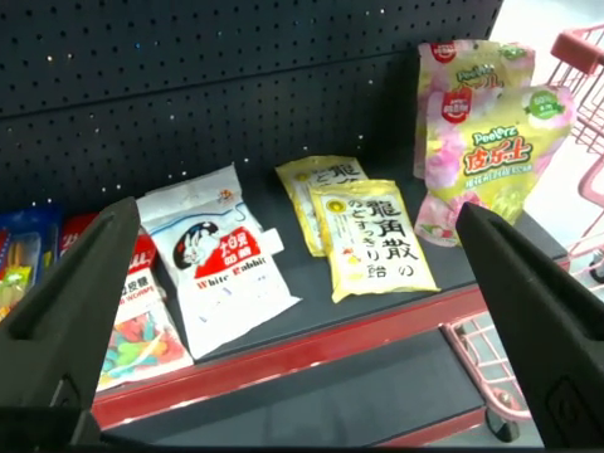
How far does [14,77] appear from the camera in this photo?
0.434 m

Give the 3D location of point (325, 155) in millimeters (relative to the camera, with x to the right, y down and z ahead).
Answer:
(36, -114, 673)

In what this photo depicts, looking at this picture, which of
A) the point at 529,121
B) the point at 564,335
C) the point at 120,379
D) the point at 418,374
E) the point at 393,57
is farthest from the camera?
the point at 418,374

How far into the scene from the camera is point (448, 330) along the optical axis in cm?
89.6

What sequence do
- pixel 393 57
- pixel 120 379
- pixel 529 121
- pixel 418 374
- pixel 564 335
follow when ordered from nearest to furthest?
pixel 564 335
pixel 120 379
pixel 529 121
pixel 393 57
pixel 418 374

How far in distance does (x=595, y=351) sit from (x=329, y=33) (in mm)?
532

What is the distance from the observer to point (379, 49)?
22.94 inches

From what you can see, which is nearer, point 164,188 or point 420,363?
point 164,188

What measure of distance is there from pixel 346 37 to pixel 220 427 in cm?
68.5

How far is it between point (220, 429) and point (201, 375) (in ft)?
1.232

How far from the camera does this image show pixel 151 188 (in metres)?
0.594

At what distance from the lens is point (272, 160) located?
64.3cm

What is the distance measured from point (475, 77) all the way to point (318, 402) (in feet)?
2.020

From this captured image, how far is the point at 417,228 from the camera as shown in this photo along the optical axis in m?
0.576

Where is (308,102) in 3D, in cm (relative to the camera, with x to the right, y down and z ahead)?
(0.9, -17.7, 59.7)

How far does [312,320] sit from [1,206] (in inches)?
17.25

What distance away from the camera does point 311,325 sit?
1.573ft

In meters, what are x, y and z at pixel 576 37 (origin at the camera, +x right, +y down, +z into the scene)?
(0.337, -0.234, 0.541)

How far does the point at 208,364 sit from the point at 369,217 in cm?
28.0

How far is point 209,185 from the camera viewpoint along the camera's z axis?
0.545 meters

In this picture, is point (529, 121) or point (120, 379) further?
point (529, 121)

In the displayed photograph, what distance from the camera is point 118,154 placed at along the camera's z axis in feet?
1.769
